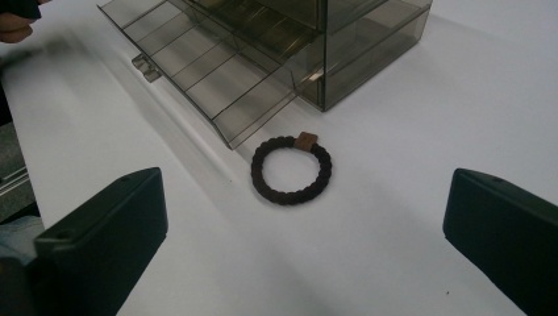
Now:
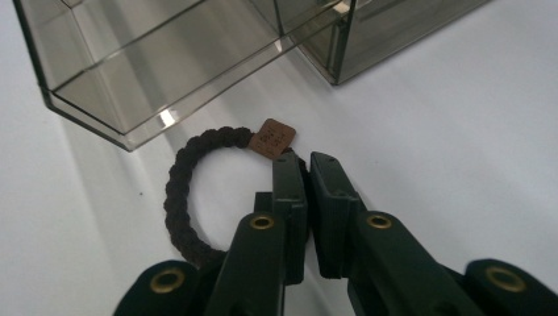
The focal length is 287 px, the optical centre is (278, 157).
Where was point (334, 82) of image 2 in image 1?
[323, 110]
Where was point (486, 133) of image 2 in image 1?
[407, 122]
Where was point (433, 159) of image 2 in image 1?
[382, 138]
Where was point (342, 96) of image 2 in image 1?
[329, 117]
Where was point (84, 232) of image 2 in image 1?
[203, 203]
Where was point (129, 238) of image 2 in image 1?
[229, 202]
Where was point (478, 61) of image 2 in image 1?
[396, 88]
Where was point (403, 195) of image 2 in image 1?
[370, 157]
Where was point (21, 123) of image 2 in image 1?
[150, 158]
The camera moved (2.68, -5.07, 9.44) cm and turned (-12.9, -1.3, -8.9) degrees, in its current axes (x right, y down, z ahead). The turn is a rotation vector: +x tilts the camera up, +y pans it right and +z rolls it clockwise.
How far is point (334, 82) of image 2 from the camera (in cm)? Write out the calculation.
Match in image 1: (323, 110)
Lens distortion: small
Corrected for the turn = (323, 110) rotated by (12.9, 1.3, 8.9) degrees = (345, 49)
Disparity in y = 49 - 82 = -33 px
Pixels from centre = 49 - 157 = -108 px
Depth = (focal length * move down - pixels from centre * move ahead) / disparity = (287 * (-5.07) - (-108) * 9.44) / (-33) = (-1455.09 - (-1019.52)) / (-33) = -435.57 / (-33) = 13.2 cm
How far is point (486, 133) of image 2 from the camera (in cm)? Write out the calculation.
Match in image 1: (407, 122)
Lens distortion: small
Corrected for the turn = (407, 122) rotated by (12.9, 1.3, 8.9) degrees = (431, 76)
Disparity in y = 76 - 133 = -57 px
Pixels from centre = 76 - 157 = -81 px
Depth = (focal length * move down - pixels from centre * move ahead) / disparity = (287 * (-5.07) - (-81) * 9.44) / (-57) = (-1455.09 - (-764.64)) / (-57) = -690.45 / (-57) = 12.1 cm
